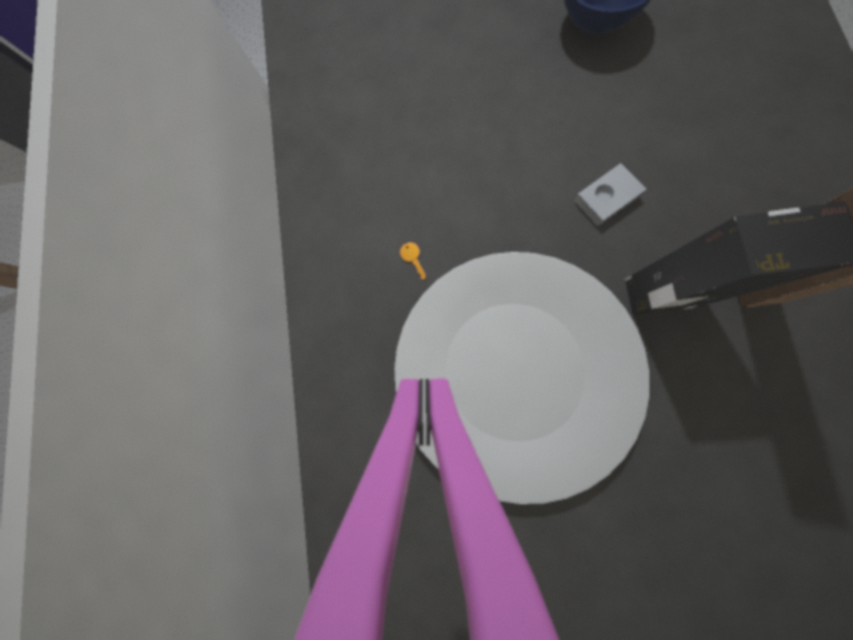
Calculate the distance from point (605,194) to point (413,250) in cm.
23.6 cm
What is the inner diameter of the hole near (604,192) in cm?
2.1 cm
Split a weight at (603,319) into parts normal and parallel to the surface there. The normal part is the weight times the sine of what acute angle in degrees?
70 deg
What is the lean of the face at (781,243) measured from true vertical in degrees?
90 deg
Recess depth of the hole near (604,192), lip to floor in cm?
0.9 cm
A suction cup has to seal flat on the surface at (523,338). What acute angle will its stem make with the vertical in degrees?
0 deg
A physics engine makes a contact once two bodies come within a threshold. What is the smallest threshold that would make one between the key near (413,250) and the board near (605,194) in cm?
19.6 cm
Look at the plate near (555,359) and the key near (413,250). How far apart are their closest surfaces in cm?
2.6 cm
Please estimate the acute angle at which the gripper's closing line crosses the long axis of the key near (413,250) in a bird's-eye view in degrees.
54 deg
